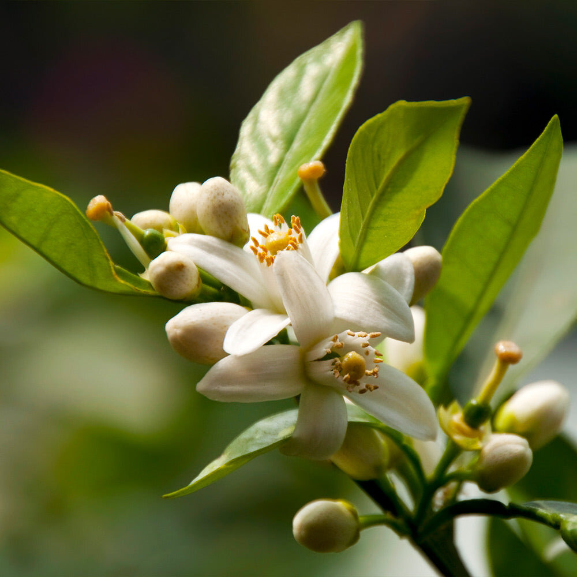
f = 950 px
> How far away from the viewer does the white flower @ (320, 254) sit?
15.4 centimeters
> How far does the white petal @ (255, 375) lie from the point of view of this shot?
14.0 centimeters
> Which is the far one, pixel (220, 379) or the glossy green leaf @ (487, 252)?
the glossy green leaf @ (487, 252)
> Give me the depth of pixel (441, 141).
13.6 centimeters
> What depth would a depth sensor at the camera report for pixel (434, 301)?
18.2 centimeters
